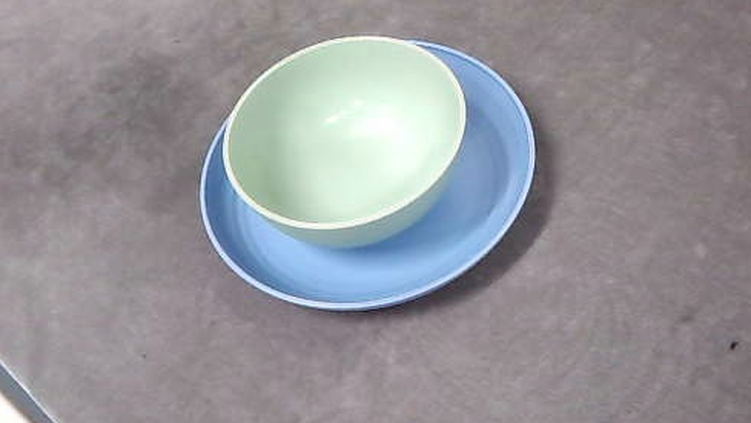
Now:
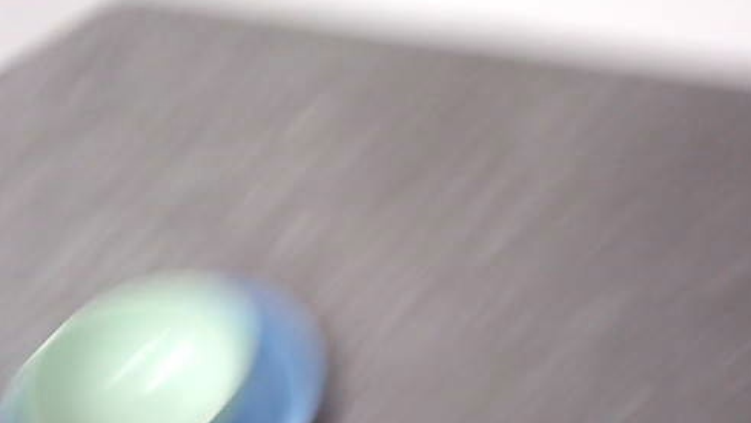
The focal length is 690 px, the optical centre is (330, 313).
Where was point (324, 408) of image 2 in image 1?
[531, 193]
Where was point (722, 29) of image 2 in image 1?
out of view
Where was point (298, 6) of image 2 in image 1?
out of view
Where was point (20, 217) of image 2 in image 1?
out of view
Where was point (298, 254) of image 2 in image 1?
[519, 11]
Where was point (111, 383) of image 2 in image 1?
[310, 139]
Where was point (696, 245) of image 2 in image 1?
out of view
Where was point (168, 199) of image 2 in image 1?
out of view
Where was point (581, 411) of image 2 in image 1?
out of view
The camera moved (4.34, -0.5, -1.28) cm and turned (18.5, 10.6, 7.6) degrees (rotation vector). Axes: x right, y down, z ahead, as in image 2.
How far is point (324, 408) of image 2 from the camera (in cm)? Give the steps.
In image 1: (531, 193)
Lens distortion: small
With the camera's turn undone = (531, 193) rotated by (-18.5, -10.6, -7.6) degrees = (394, 402)
Shift in x = 394 - 324 = 70 px
Pixels from centre = 394 - 330 = 64 px
Depth = (focal length * move right - pixels from centre * move ahead) / shift = (690 * 4.34 - 64 * (-1.28)) / 70 = (2994.6 - (-81.92)) / 70 = 3076.52 / 70 = 44.0 cm
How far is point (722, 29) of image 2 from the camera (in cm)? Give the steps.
In image 1: out of view, so can't triangulate
Depth ≈ 63.3 cm
